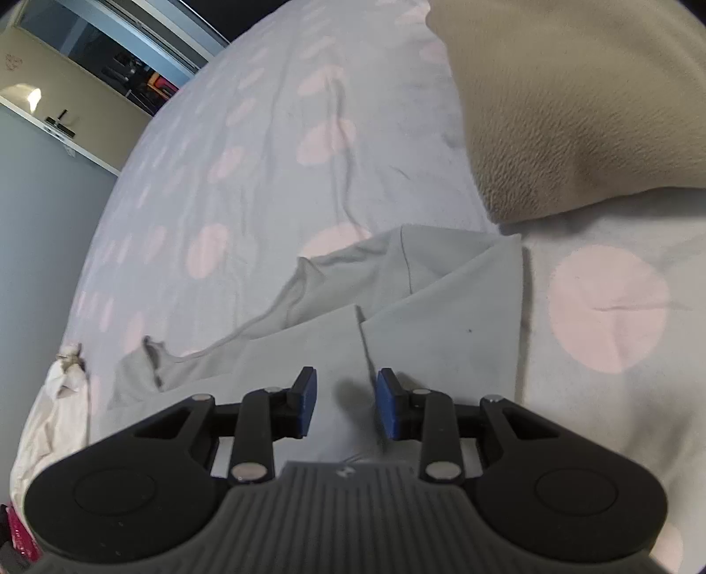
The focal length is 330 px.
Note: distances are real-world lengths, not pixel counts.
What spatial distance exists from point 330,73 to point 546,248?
36.4cm

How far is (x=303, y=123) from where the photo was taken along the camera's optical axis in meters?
0.34

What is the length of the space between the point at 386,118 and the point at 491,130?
170 millimetres

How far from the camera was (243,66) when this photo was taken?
0.63 meters

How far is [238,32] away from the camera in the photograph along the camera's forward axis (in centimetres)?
158.4

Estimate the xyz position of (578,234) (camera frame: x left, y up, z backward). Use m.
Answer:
(-0.128, 0.035, -0.150)

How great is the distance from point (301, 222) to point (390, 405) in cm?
20.6

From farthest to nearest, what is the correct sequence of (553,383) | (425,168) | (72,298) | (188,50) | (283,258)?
(188,50) > (72,298) > (283,258) > (425,168) > (553,383)

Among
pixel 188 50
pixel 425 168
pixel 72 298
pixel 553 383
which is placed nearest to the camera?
pixel 553 383

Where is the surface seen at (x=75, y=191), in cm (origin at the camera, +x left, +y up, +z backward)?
(167.9, 65.3, -143.5)

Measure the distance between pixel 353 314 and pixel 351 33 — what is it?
0.47m

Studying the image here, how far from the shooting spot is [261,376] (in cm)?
22.6

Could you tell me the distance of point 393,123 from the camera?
26.0 cm

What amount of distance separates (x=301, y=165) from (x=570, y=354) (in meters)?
0.28

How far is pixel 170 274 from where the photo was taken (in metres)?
0.38

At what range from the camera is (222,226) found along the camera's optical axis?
1.137ft

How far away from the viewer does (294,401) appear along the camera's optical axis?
0.327 ft

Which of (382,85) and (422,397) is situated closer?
(422,397)

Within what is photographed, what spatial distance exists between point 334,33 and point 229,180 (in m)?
0.33

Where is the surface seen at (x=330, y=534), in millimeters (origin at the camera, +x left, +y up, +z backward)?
(3, -36, -41)

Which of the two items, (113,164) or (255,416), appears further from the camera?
(113,164)

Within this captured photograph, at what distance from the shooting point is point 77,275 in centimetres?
142.7

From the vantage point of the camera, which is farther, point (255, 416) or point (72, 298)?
point (72, 298)
